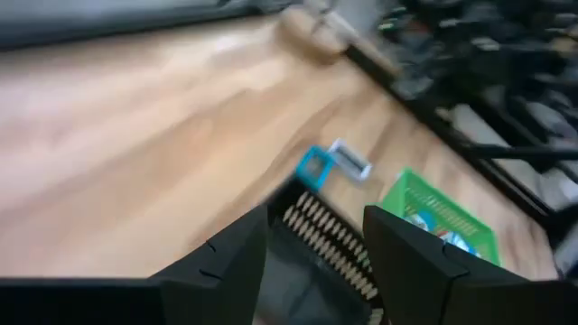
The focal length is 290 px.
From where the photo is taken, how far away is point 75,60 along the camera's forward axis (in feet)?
0.937

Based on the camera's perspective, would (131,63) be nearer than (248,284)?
No

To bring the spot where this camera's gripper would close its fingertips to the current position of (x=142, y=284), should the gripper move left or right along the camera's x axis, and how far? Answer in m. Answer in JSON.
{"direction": "left", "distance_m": 0.028}

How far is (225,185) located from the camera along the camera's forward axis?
28.3 cm

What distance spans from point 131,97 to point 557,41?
0.505 meters

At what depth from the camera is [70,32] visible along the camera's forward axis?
0.964 ft

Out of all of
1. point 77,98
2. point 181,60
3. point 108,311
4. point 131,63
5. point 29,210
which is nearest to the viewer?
point 108,311

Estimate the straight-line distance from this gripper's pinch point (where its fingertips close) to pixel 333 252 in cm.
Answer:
17.9

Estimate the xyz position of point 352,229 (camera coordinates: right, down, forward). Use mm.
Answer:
(54, 56, 258)

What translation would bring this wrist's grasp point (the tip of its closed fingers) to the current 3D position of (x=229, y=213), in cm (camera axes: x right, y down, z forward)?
(-6.6, 2.4, 15.7)

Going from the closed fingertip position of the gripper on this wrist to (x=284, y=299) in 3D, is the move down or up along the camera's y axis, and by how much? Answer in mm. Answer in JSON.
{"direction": "down", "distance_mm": 92}

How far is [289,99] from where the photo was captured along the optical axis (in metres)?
0.427

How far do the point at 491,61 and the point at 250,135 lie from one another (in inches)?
13.94

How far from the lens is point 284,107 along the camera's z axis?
41.0 centimetres

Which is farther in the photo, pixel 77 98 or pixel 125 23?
pixel 125 23

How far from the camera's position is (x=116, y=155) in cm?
24.7

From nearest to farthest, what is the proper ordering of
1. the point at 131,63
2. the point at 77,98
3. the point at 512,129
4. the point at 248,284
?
1. the point at 248,284
2. the point at 77,98
3. the point at 131,63
4. the point at 512,129

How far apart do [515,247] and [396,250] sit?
554mm

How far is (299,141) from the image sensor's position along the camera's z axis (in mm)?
380

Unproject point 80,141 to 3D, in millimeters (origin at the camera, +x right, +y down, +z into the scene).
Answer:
(-174, -20, 240)

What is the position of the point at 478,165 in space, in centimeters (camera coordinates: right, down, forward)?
(39.2, -0.1, 61.0)

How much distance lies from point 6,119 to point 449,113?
27.23 inches

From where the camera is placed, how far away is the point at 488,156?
0.594 meters

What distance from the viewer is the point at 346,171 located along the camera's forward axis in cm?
37.9

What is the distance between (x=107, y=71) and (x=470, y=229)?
0.463m

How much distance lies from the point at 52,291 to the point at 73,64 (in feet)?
1.078

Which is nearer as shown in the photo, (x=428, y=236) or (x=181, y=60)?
(x=428, y=236)
